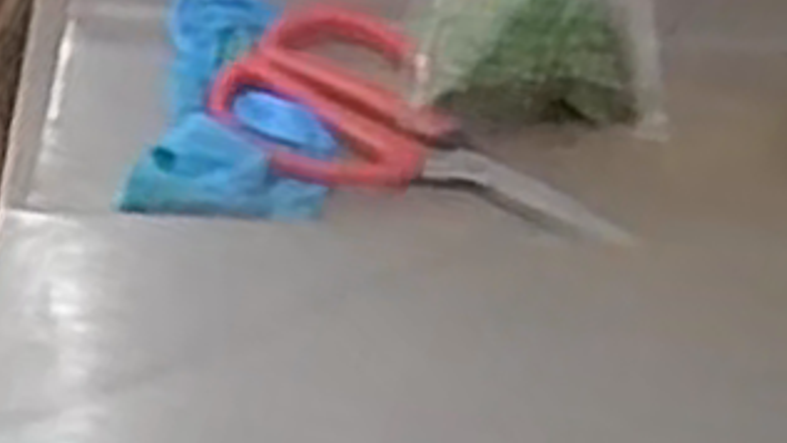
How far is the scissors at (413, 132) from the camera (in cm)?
71.0
